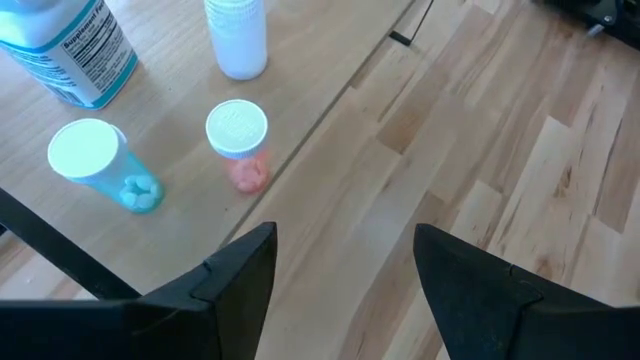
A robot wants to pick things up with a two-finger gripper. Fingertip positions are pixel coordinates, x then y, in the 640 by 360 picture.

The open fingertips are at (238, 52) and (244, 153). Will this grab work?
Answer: No

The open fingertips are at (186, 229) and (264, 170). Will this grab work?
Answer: No

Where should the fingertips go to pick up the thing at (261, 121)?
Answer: [[198, 167], [290, 144]]

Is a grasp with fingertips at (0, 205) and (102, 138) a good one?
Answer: No

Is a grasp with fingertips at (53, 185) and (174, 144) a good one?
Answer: Yes

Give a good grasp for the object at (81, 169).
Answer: [[78, 214], [156, 137]]

